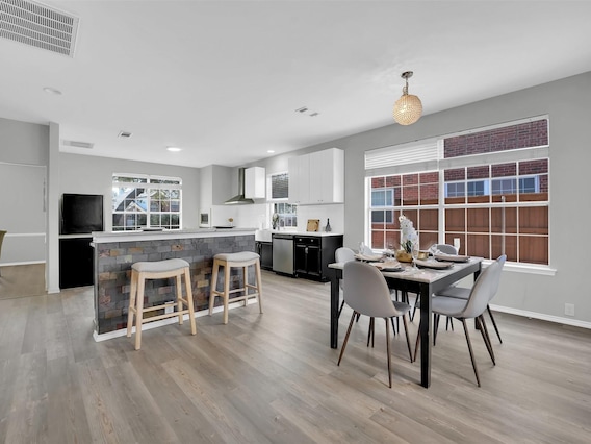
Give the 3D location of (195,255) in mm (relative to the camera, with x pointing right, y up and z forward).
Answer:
(-1233, -415, 3602)

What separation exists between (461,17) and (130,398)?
362 centimetres

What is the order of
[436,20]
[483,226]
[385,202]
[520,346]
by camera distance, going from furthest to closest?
[385,202]
[483,226]
[520,346]
[436,20]

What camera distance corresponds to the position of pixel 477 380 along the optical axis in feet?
7.14

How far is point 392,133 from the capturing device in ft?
16.0

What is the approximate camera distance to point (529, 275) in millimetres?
3666

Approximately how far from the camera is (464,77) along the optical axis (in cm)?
330

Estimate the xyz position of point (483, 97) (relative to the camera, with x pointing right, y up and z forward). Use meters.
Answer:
(2.36, 1.57, 3.88)

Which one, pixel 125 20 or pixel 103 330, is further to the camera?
pixel 103 330

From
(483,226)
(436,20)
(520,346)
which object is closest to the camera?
(436,20)

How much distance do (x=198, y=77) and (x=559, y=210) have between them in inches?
168

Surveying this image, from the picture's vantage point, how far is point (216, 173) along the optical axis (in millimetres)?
8125

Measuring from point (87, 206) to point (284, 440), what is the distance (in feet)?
18.5

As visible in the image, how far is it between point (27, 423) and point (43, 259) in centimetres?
775

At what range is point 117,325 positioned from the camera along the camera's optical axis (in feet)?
9.78

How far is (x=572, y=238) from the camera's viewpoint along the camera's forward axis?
3.39 meters

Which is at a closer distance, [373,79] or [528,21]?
[528,21]

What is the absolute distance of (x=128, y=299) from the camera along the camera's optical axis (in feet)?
10.1

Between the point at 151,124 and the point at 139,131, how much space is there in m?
0.54

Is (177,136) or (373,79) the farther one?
(177,136)

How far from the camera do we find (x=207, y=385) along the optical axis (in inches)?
83.5

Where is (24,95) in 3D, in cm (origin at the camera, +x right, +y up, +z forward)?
(-333, 155, 352)

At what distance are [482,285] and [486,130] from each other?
8.78ft
